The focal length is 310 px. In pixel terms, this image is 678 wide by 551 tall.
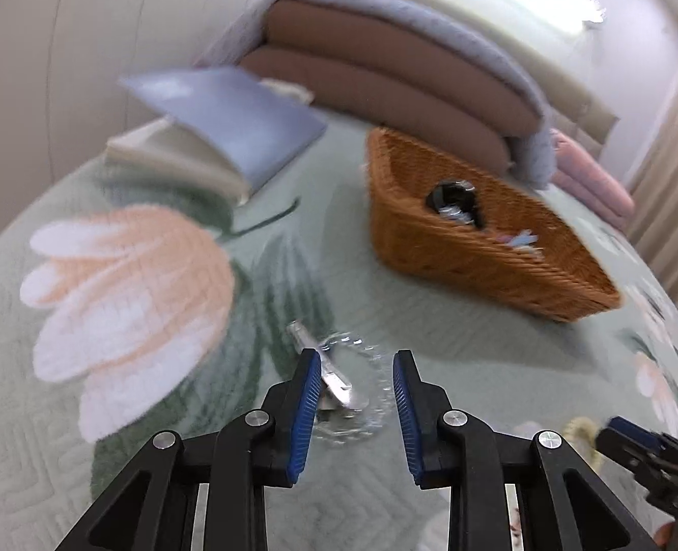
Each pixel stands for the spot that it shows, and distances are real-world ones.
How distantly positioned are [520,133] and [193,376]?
0.76 metres

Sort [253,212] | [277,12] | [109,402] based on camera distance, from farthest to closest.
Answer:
[277,12]
[253,212]
[109,402]

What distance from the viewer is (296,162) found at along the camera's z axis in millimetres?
330

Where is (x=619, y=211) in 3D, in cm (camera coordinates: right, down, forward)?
(135.2, -31.6, 104.7)

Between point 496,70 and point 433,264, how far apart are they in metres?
0.56

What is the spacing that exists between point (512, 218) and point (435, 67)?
36.3cm

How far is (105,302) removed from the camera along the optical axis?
0.14 m

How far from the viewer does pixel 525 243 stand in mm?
266

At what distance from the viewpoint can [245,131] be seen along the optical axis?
27.3 centimetres

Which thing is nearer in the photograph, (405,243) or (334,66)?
(405,243)

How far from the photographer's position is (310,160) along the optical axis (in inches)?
13.54

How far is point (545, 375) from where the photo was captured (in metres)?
0.20

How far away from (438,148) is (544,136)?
0.29 metres

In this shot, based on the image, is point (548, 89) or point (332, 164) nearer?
point (332, 164)

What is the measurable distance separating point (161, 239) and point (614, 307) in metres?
0.39

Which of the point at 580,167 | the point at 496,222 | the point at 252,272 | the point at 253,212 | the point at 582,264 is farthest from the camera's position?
the point at 580,167

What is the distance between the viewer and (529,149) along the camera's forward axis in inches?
24.31

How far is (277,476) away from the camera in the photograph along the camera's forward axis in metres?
0.07

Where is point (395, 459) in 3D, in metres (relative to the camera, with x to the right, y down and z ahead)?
(0.026, 0.090, 0.133)

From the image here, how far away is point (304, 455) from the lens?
78mm

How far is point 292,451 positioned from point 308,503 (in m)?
0.06

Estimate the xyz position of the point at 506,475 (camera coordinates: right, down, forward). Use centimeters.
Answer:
(4.0, 5.0, 5.8)

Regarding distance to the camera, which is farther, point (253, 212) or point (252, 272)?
point (253, 212)
